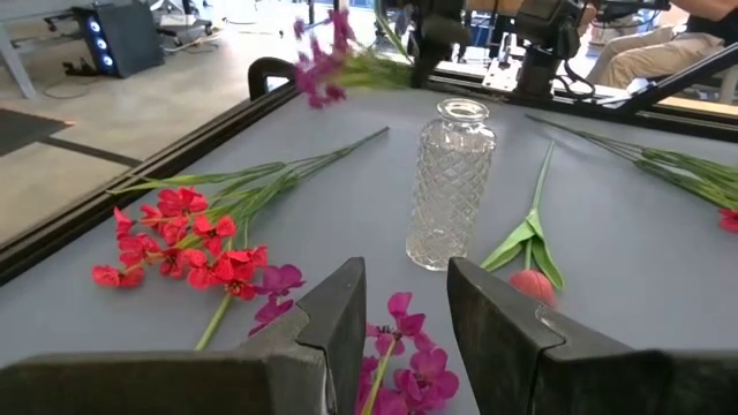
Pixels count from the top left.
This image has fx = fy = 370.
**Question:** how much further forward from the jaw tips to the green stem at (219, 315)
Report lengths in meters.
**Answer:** It's 0.126 meters.

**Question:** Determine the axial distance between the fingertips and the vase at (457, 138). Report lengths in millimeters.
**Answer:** Something like 157 millimeters.

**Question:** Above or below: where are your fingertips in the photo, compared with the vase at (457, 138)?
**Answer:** In the photo, the fingertips are below the vase at (457, 138).

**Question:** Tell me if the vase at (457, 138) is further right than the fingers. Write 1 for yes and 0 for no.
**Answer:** 1

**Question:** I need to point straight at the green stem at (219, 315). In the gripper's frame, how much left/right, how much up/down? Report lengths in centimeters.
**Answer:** Move 12.0 centimeters left and 10.5 centimeters down.

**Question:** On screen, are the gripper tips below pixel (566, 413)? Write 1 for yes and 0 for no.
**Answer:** 0.

